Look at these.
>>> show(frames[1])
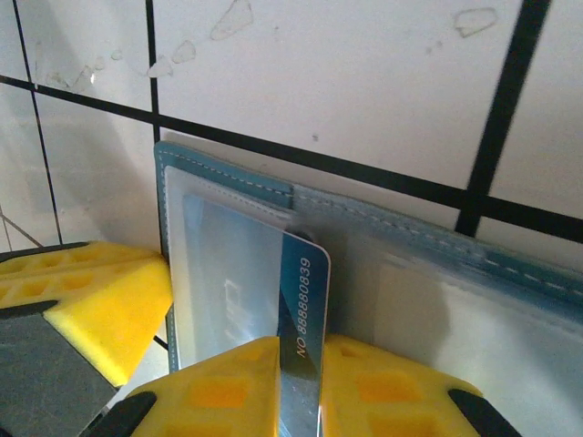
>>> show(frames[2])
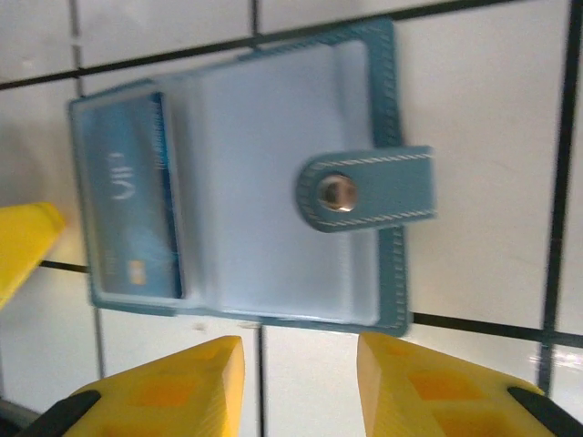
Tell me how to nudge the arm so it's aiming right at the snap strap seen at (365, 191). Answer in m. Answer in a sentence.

Depth aside, aligning with the snap strap seen at (365, 191) needs a move of 0.018 m right and 0.036 m up.

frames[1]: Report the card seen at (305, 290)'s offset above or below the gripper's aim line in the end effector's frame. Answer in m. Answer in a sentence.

According to the wrist camera, the card seen at (305, 290) sits relative to the claw's center line at 0.022 m up.

